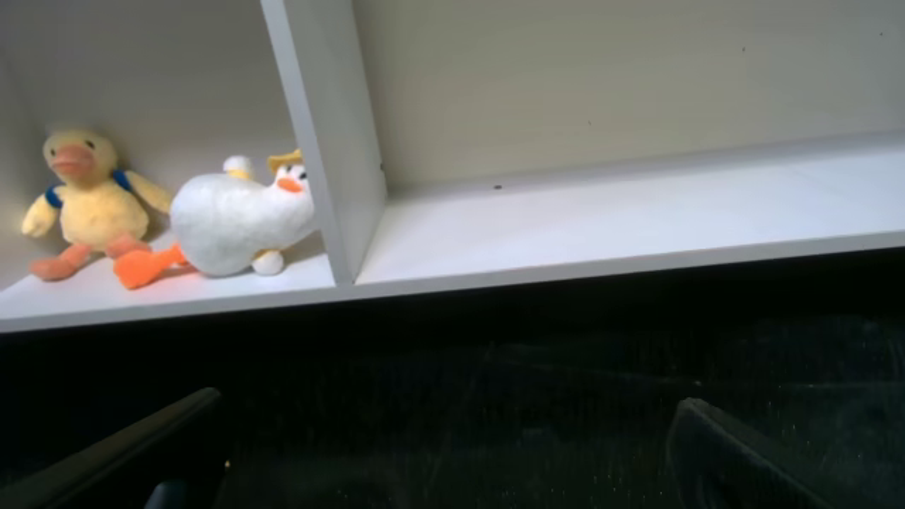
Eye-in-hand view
**Say whether the arm needs to shift left or right to align with the white duck plush at [241, 219].**
That's left.

**Q: lateral offset of the yellow duck plush at [99, 209] from the end effector's fingertips. In cm, please.**
Close to 30.8 cm to the left.

**How far must I push the gripper forward so the fingertips line up with the yellow duck plush at [99, 209] (cm)?**
29.0 cm or so.

